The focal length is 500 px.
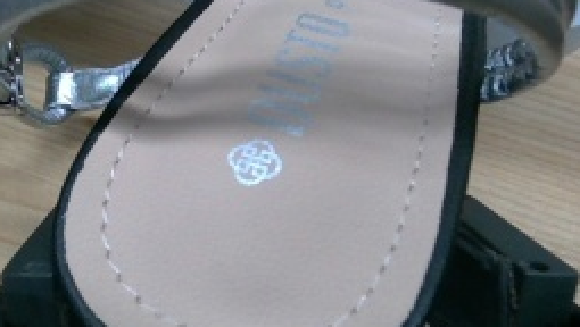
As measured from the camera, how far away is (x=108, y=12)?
155 millimetres

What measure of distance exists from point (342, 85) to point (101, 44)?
10.4 cm

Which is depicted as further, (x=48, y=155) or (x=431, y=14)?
(x=48, y=155)

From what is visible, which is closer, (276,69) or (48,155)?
(276,69)

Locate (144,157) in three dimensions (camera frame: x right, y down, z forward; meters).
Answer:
(-0.019, -0.001, 0.063)

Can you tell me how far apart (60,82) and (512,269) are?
4.01 inches

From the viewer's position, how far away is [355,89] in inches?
2.81

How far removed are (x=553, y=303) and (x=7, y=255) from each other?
11.1 centimetres

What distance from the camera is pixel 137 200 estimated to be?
59mm

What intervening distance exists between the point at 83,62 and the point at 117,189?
9.9cm

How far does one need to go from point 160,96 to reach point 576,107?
12.0 centimetres

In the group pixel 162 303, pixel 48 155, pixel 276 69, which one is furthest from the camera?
pixel 48 155

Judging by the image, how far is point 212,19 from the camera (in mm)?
79

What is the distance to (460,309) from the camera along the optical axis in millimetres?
76

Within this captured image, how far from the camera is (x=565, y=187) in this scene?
0.130m

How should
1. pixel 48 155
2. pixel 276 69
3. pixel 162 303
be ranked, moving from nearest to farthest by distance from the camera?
pixel 162 303
pixel 276 69
pixel 48 155

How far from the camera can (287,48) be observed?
7.5 cm

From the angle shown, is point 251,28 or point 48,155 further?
point 48,155

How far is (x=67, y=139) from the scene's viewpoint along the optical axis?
0.424ft

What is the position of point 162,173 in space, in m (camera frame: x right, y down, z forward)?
(-0.016, 0.001, 0.062)

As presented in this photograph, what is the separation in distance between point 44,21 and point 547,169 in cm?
15.1

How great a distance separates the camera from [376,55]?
7.6cm

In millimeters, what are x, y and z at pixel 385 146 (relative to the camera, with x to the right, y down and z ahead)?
(12, -2, 66)
